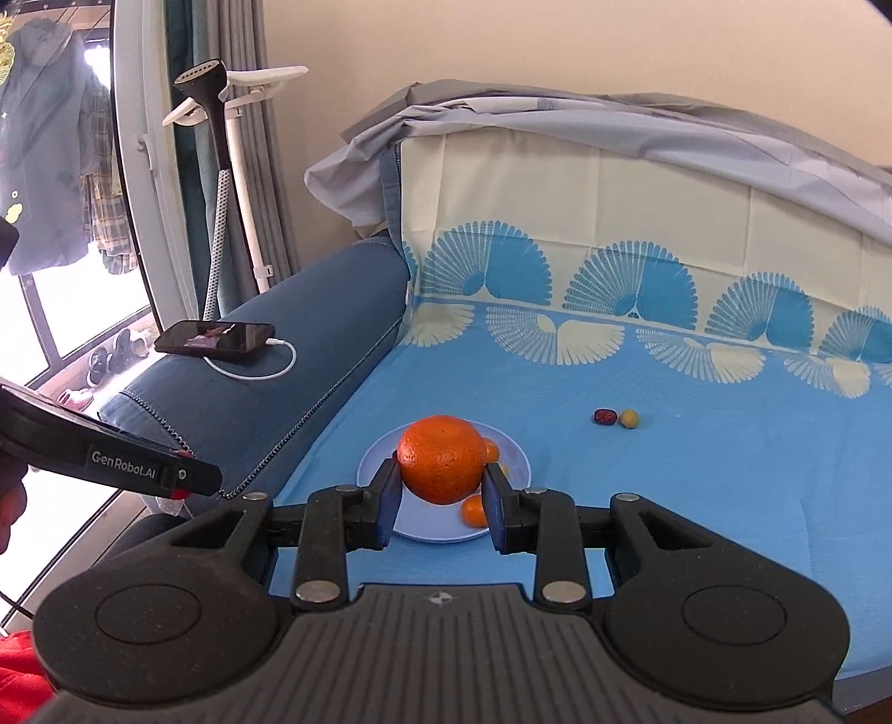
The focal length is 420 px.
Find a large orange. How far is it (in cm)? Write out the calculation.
Position in the image: (442, 460)
Edge pixels: (425, 501), (455, 417)
Size in pixels = √((455 - 425)² + (501 - 417)²) = 89 px
Actual size ≈ 2.9 cm
Depth = focal length × actual size / size in pixels = 420 × 2.9 / 89 = 13.7 cm
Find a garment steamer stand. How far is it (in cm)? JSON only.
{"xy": [223, 184], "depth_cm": 76.2}
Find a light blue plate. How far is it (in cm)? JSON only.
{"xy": [516, 454], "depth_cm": 49.2}
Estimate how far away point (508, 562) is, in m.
0.382
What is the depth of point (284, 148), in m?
1.036
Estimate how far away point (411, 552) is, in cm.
40.1
